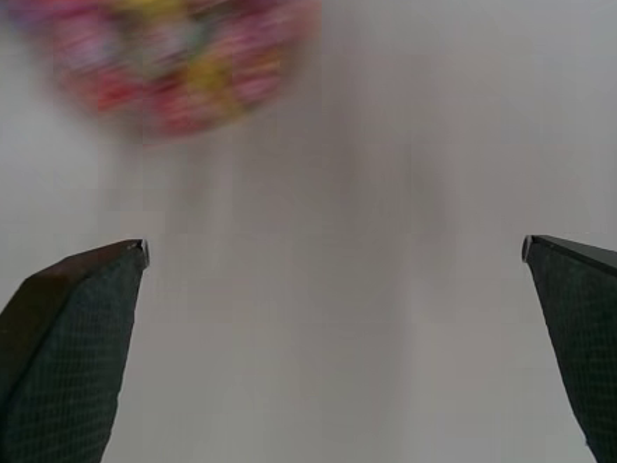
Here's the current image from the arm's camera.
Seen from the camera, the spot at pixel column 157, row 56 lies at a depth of 19.9 cm.
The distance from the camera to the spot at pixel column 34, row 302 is 7.2 cm.
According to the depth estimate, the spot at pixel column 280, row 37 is 21.5 cm from the camera.
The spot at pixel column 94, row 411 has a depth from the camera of 7.9 cm.
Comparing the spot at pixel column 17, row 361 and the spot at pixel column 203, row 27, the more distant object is the spot at pixel column 203, row 27.
